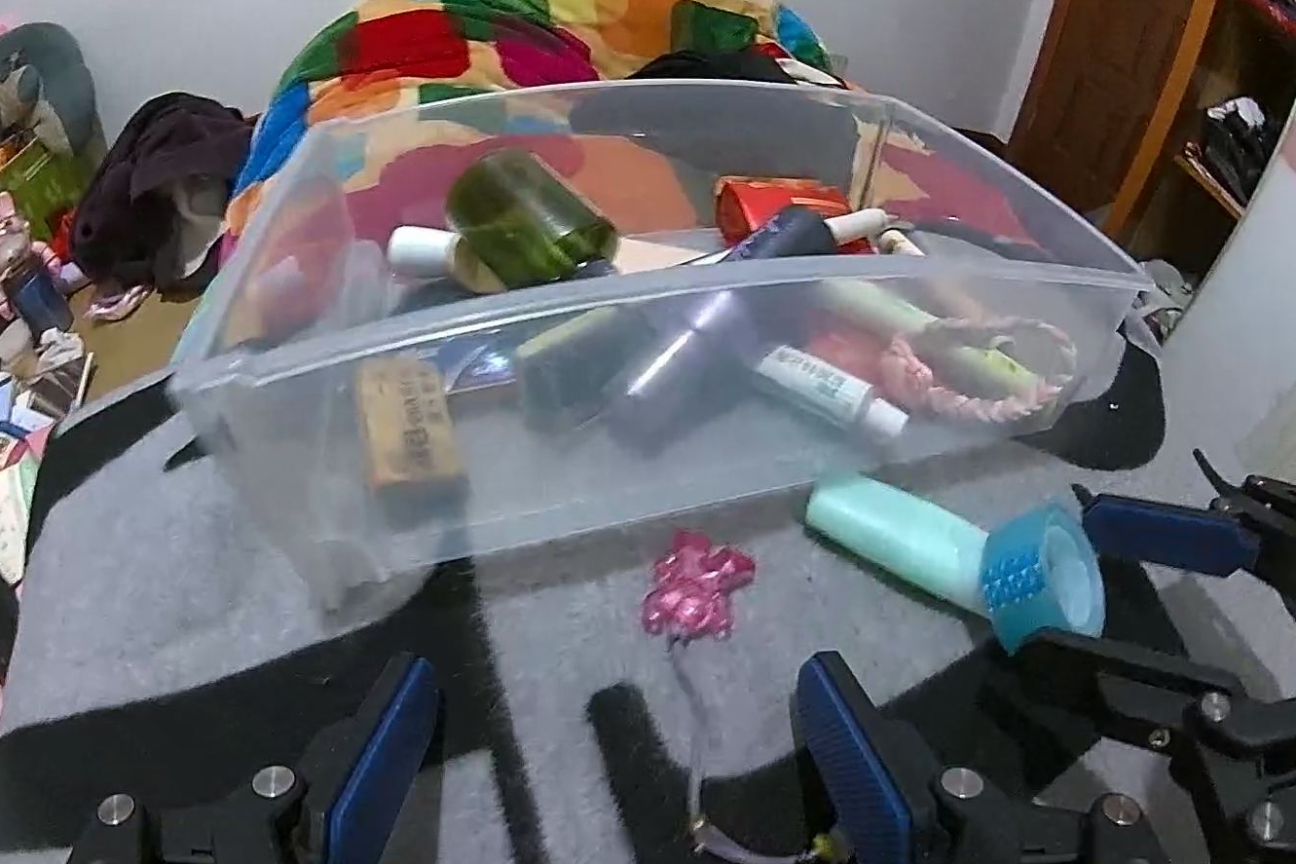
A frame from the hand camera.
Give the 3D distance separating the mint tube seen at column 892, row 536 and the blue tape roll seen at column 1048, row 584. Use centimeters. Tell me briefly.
It's about 4.2cm.

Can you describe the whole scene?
A clear plastic bin holding bottles, tubes and other small items sits on a grey and black cloth surface, with a few loose things in front of it. Gripper jaws with blue pads reach in from the bottom and right edges. Behind the bin are a colorful patchwork-patterned cover and a cluttered room.

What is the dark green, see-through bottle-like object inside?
A clear plastic bin

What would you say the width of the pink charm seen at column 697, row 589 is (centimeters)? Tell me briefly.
It measures about 2.1cm.

